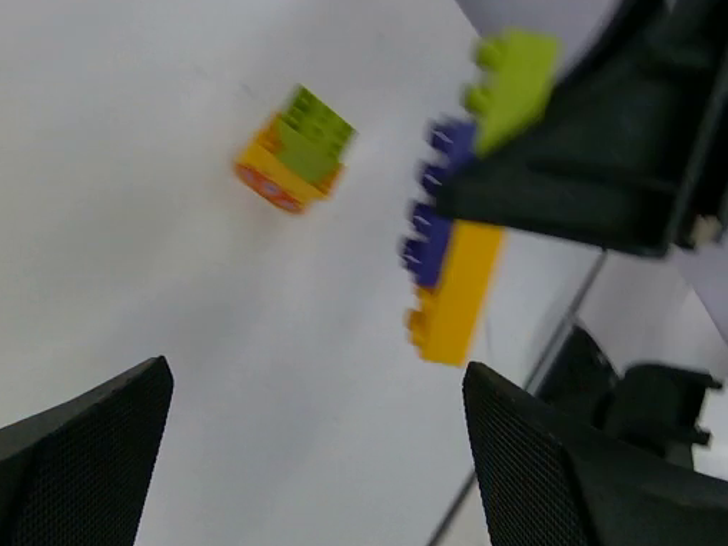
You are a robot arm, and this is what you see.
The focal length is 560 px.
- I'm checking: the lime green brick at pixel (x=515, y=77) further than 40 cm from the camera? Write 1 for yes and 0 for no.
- 0
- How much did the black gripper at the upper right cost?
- Can't tell from the photo.
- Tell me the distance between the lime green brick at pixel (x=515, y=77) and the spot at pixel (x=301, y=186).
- roughly 22.3 cm
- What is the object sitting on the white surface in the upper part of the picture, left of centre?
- It is a small stack of toy building bricks, green on top of orange.
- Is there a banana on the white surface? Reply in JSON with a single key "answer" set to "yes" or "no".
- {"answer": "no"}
